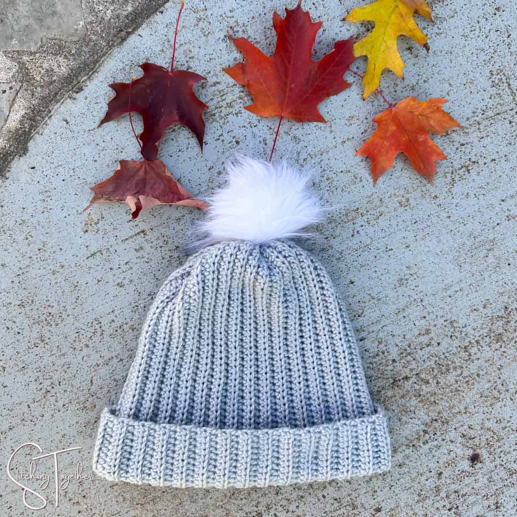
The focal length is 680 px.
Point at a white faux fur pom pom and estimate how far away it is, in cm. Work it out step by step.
Position in the image: (261, 203)
Endpoints: (200, 223), (313, 193)
Span in pixels = √((313 - 200)² + (223 - 193)²) = 117 px
Physical span ≈ 9.4 cm
Depth = focal length · physical span / span in pixels = 680 · 9.4 / 117 = 54.6 cm
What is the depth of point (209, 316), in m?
0.55
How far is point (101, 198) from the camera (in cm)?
56.3
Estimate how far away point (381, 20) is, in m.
0.57
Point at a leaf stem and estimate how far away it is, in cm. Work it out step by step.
Position in the image: (131, 118)
Endpoints: (131, 78), (142, 155)
Span in pixels = √((142 - 131)² + (155 - 78)²) = 78 px
Physical span ≈ 6.6 cm
Depth = focal length · physical span / span in pixels = 680 · 6.6 / 78 = 57.5 cm
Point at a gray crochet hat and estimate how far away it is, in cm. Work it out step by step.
Position in the image: (246, 359)
Endpoints: (220, 485), (284, 165)
Span in pixels = √((284 - 220)² + (485 - 165)²) = 326 px
Physical span ≈ 26.0 cm
Depth = focal length · physical span / span in pixels = 680 · 26.0 / 326 = 54.2 cm
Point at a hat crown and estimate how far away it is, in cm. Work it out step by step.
Position in the image: (246, 344)
Endpoints: (136, 354), (351, 336)
Span in pixels = √((351 - 136)² + (354 - 336)²) = 216 px
Physical span ≈ 17.3 cm
Depth = focal length · physical span / span in pixels = 680 · 17.3 / 216 = 54.5 cm
